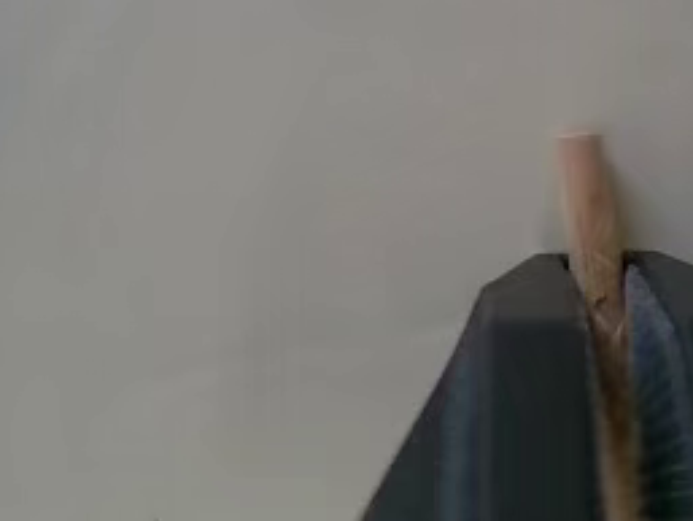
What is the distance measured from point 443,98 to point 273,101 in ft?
0.058

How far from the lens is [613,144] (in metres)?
0.107

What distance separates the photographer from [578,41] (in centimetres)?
10.7

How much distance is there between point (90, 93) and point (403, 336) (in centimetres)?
4.2

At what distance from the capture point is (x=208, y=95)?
114 mm

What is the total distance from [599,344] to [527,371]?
3.0cm

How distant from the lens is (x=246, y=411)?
0.114 metres

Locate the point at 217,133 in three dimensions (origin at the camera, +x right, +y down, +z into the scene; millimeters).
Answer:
(-13, -13, 114)

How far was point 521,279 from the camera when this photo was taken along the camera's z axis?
0.307 ft

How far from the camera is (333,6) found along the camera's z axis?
0.367 feet

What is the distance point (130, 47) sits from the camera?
0.382 feet

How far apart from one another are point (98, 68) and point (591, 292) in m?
0.057

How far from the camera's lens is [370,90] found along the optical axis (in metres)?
0.111

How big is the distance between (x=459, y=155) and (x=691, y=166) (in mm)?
24

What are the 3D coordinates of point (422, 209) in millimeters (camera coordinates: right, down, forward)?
(8, -5, 110)

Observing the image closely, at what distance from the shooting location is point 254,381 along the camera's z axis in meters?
0.114

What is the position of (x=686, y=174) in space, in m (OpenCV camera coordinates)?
(0.035, -0.009, 0.106)

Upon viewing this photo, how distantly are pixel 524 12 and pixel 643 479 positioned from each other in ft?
0.166
